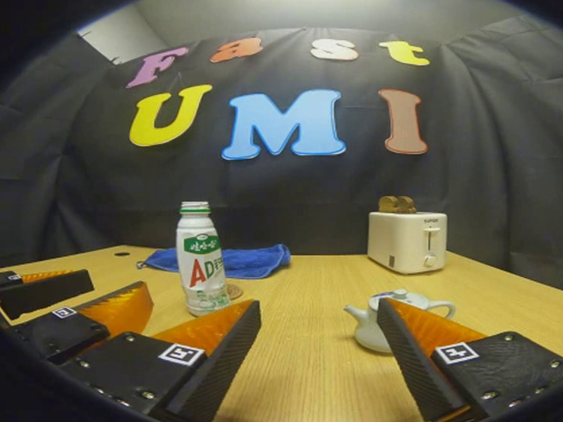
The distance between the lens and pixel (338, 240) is 26.0 inches.
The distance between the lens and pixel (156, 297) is 12.8 inches.
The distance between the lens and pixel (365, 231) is 25.6 inches.
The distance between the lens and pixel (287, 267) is 21.5 inches.
